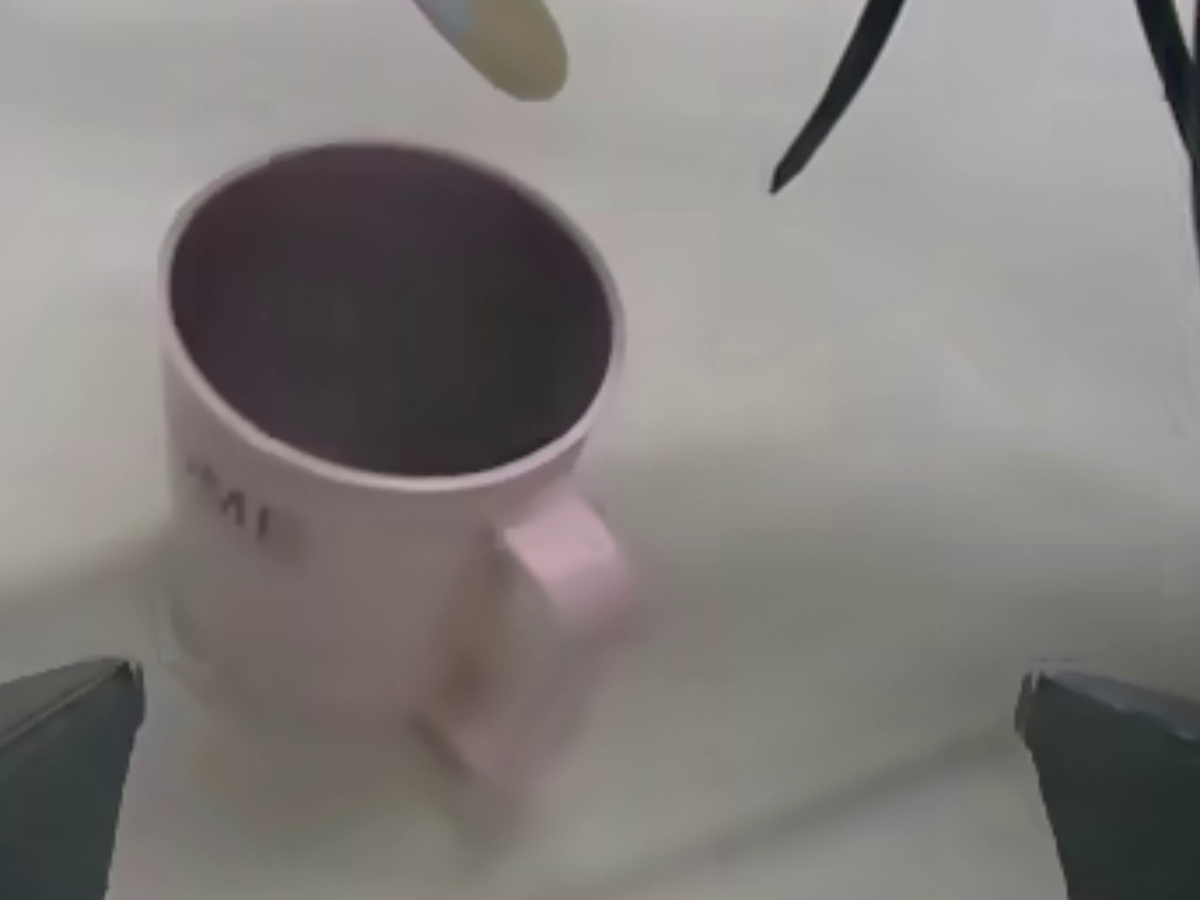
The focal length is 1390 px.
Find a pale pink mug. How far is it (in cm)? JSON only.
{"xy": [460, 604], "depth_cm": 25.4}
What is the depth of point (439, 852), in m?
0.286
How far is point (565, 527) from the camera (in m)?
0.235
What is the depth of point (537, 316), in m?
0.264
